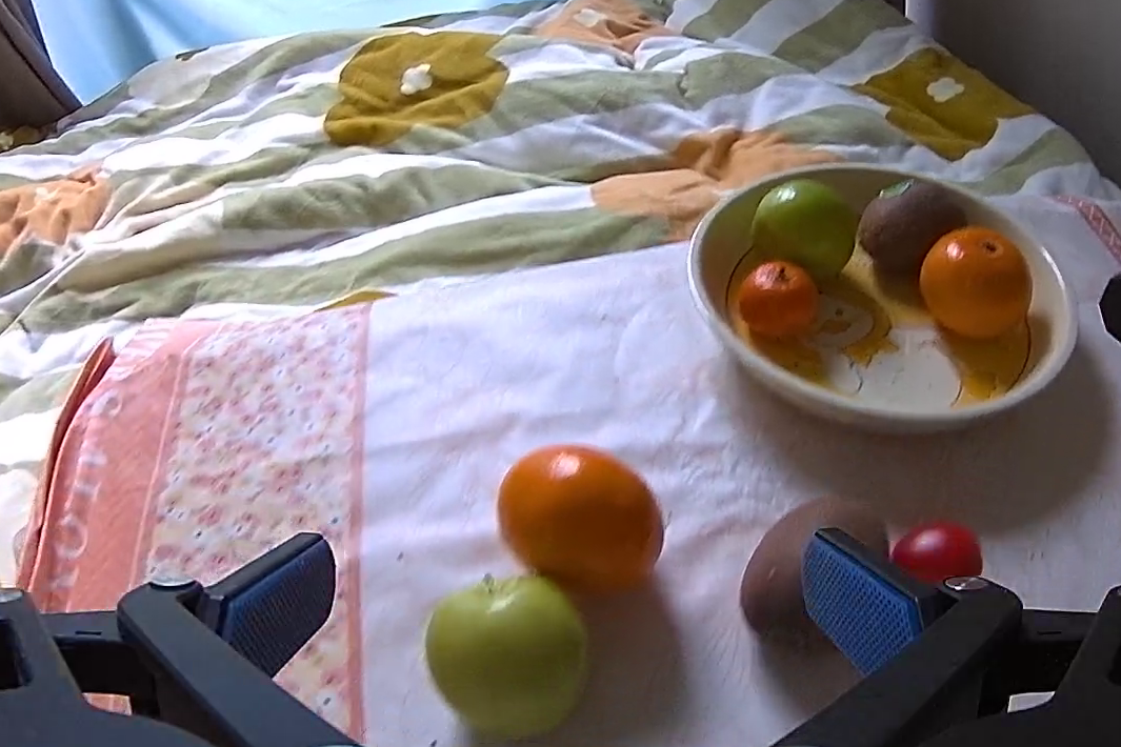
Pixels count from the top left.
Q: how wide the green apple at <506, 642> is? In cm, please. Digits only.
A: 5.1
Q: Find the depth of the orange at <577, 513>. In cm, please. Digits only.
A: 26.3
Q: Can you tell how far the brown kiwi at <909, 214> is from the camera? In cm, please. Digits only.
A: 38.0
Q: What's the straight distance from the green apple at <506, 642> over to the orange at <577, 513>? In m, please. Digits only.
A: 0.051
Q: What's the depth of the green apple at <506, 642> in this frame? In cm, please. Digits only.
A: 23.4
